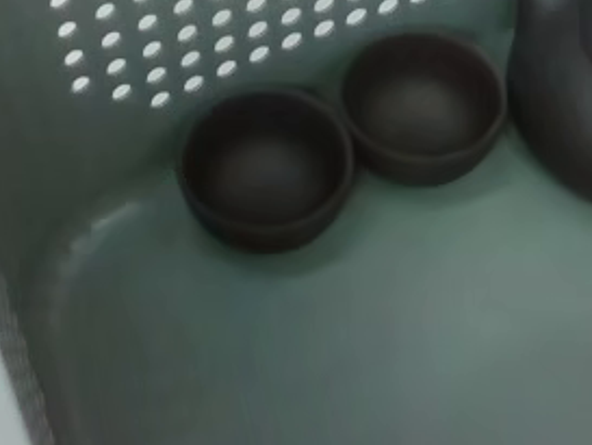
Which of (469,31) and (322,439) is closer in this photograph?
(322,439)

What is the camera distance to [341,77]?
379mm

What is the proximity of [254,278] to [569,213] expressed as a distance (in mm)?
94

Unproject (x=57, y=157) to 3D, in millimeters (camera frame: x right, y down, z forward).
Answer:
(-63, -17, 351)

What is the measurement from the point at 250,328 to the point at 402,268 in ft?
0.151

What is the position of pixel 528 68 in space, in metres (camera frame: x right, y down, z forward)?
(0.066, -0.044, 0.368)

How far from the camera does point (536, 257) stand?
0.372 metres

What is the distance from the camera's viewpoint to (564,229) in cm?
37.7

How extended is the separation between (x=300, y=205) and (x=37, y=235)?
2.83 inches

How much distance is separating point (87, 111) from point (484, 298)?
0.120m

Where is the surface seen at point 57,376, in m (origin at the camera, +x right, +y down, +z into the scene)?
(-0.062, 0.040, 0.353)

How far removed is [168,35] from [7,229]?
0.064 meters

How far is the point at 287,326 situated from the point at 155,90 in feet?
0.242

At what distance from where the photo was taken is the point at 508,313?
36.3cm

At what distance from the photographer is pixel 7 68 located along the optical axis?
0.314 metres

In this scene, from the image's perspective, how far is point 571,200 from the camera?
1.251ft

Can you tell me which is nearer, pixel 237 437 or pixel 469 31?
pixel 237 437

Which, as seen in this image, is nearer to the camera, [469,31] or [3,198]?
[3,198]

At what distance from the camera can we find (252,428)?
1.136ft

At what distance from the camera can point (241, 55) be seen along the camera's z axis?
0.364 m

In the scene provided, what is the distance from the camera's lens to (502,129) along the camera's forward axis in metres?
0.381
